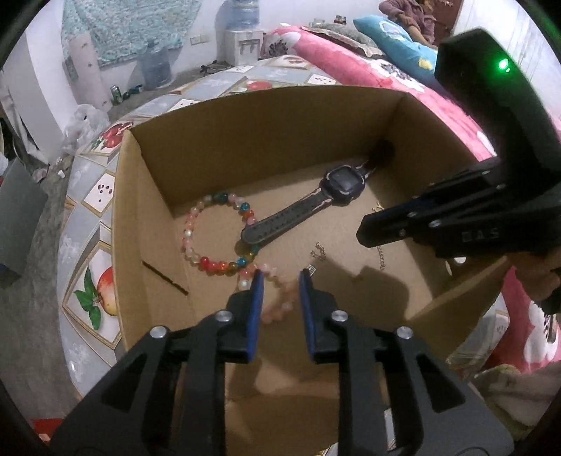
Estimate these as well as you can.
> What depth does the camera see the cardboard box near <217, 147> at (millimetres)?
181
> How far does point <443, 244> lie from the point of view of this shot (millimetres)?
80
> Say the depth of point <382, 166>. In millimetres, please.
269
